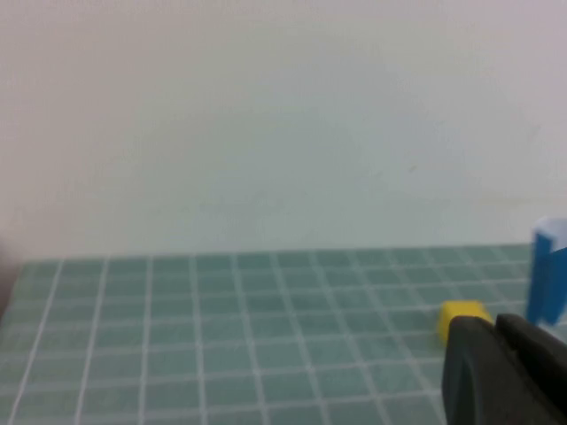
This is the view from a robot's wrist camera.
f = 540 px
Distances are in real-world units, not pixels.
point (536,149) to point (86,44) dist = 556 mm
point (519,193) to point (431,299) dist = 225 mm
point (449,103) to point (233,154) dist = 267 mm
point (431,299) camera range = 624 mm
range to point (86,44) = 547 mm
